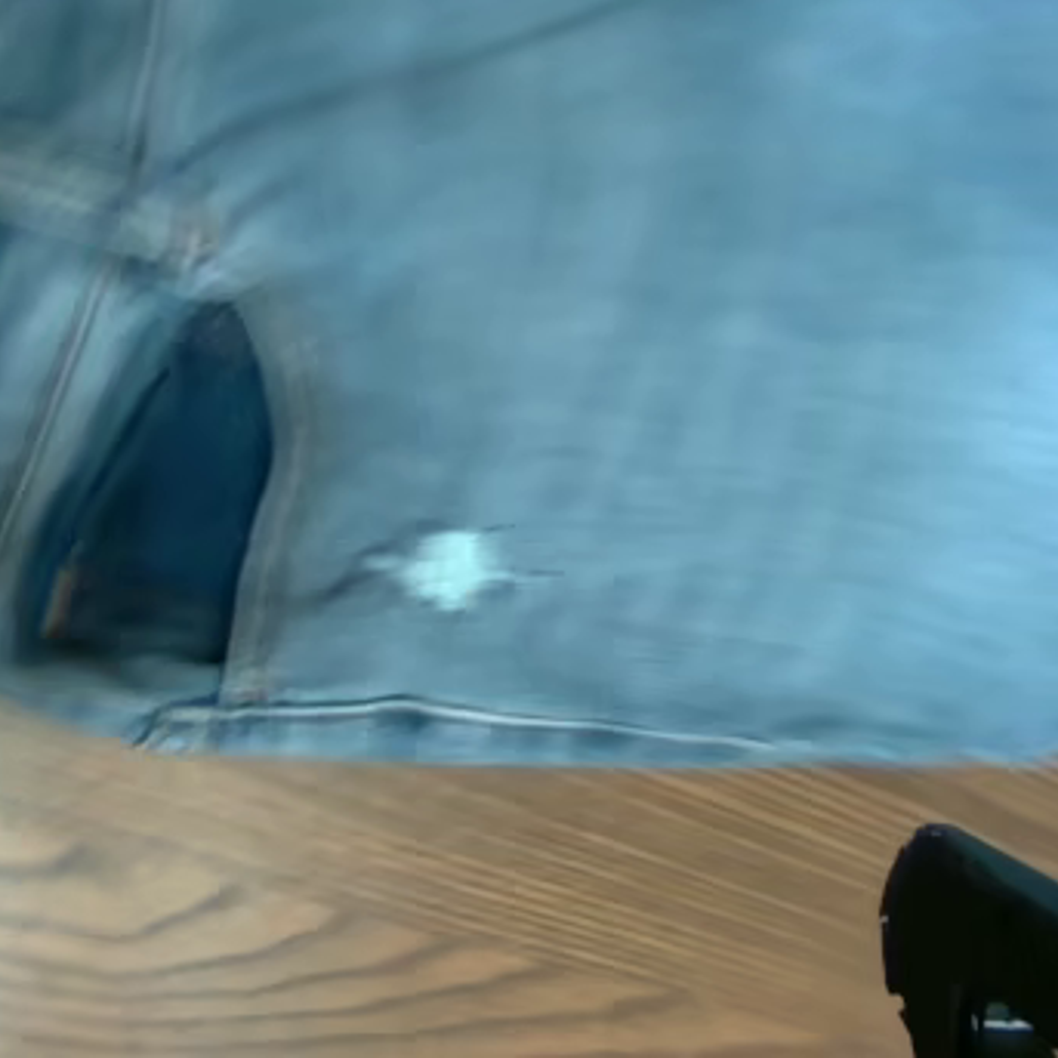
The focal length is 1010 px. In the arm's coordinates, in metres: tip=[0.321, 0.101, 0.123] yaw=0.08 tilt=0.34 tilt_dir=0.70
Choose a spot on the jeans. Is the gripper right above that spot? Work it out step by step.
Jeans: pixel (461, 353)
Spot straight below the gripper: (245, 502)
Error right in the image ≈ 0.050 m
Error up in the image ≈ 0.032 m
Image right, in the arm's axes = (cos(yaw), sin(yaw)) = (cos(0.08), sin(0.08)) = (0.997, 0.080)
Image up, in the arm's axes = (-sin(yaw), cos(yaw)) = (-0.080, 0.997)
Move = error right × image right + error up × image up = 0.050 × (0.997, 0.080) + 0.032 × (-0.080, 0.997) = (0.047, 0.036) m
Goal = tip + move = (0.321, 0.101) + (0.047, 0.036) = (0.368, 0.137) m
Length of the move = √(0.047² + 0.036²) = 0.059 m
Lined up (within 0.02 m)? 0.059 ≥ 0.02, so no
